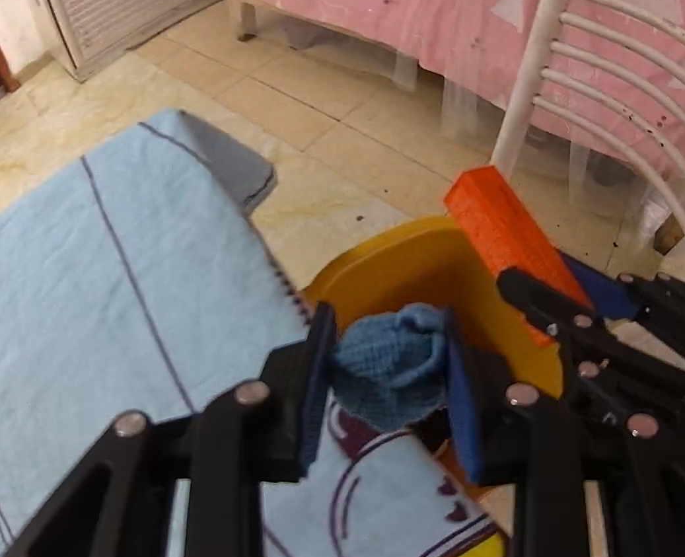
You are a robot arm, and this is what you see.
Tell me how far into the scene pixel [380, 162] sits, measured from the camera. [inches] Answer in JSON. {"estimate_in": 48.8}
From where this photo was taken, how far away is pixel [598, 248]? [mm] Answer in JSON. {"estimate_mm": 1064}
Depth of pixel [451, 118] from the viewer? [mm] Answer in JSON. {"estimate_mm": 1189}
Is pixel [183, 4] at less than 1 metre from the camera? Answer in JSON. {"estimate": false}
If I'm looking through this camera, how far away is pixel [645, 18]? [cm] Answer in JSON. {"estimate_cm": 24.0}
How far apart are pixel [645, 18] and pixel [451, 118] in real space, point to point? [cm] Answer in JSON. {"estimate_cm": 99.0}
